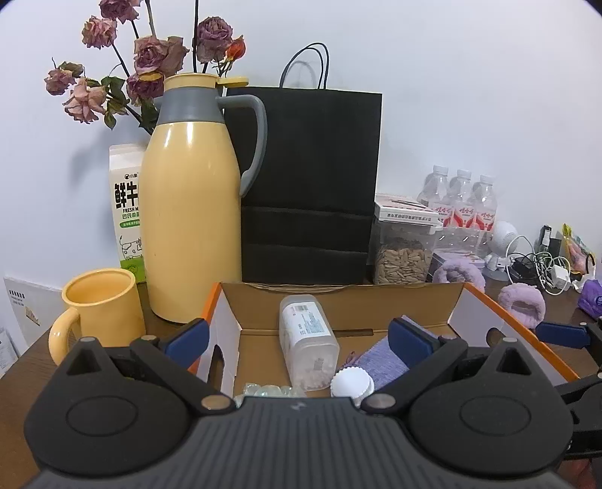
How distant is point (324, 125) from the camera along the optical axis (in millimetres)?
404

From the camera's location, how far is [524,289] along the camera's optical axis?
343 mm

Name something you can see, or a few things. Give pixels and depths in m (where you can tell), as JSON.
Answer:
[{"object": "clear plastic bottle", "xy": [307, 339]}, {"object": "white cap", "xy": [352, 384], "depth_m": 0.227}, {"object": "milk carton", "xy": [126, 211], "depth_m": 0.376}, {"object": "yellow thermos jug", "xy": [192, 211], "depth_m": 0.298}, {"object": "open cardboard box", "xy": [339, 301], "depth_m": 0.325}, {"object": "yellow mug", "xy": [100, 305], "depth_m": 0.224}]

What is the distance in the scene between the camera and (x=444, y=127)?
1.627 feet

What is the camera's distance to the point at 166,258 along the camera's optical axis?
0.308 m

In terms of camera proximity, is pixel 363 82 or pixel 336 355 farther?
pixel 363 82

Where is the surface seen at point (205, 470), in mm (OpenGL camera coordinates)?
(-17, -39, -37)

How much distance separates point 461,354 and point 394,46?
1.959ft

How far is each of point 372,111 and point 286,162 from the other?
0.158 meters

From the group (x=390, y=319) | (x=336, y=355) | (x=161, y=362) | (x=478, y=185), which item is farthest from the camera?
(x=478, y=185)

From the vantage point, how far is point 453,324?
0.346 m

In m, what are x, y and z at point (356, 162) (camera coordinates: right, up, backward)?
(0.089, 0.137, -0.415)

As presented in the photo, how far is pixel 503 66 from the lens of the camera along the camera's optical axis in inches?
16.89

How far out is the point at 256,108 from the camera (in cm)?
29.5

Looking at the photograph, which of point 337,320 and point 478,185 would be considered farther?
point 478,185

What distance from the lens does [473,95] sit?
0.465 meters

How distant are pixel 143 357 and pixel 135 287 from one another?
0.773ft
